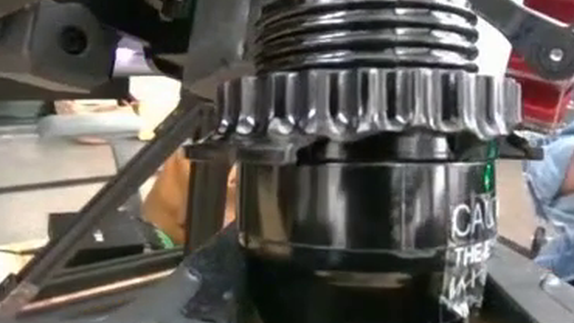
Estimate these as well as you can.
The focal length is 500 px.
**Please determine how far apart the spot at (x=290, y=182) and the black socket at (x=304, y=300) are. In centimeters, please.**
About 1.6 centimeters

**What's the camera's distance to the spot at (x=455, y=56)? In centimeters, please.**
About 6.9 centimeters

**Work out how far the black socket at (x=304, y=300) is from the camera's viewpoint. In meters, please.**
About 0.069 meters

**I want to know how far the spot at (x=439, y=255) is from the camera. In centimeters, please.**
About 6.6 centimeters

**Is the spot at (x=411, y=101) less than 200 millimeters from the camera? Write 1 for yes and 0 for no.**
1

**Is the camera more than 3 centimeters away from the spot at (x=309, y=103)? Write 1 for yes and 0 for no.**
1

